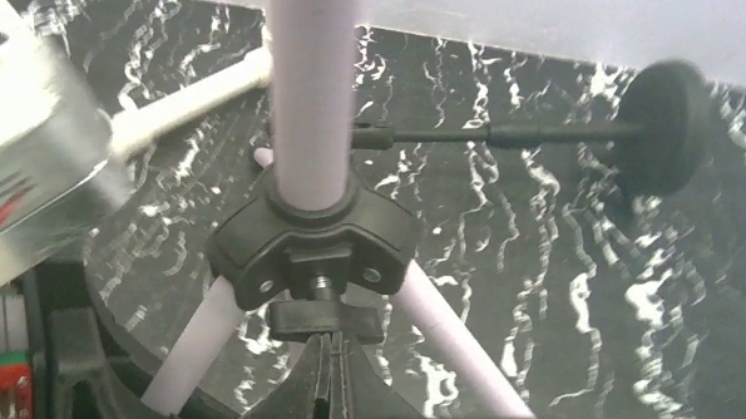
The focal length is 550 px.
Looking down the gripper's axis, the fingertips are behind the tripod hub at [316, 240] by 20 millimeters.
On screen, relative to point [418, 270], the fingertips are lower.
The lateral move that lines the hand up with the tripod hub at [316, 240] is 2 millimeters right.
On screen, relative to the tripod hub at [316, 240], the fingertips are lower.
